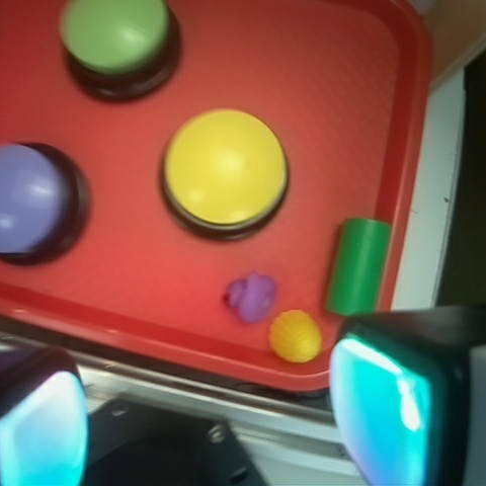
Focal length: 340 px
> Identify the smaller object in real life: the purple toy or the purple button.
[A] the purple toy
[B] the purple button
A
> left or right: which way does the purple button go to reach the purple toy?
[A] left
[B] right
B
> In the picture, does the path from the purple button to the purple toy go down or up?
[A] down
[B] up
A
